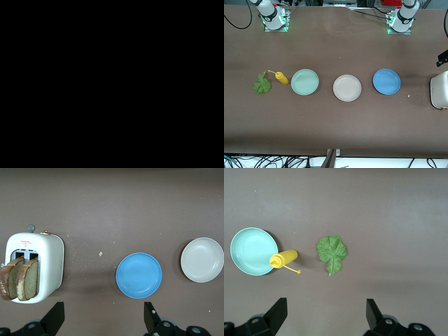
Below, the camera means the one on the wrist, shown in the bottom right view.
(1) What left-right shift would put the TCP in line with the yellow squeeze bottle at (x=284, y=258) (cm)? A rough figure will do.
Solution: Left: 16 cm
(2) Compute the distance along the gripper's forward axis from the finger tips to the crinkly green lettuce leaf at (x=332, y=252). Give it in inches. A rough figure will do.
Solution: 15 in
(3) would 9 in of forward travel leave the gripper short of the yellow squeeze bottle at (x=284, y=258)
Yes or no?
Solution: Yes
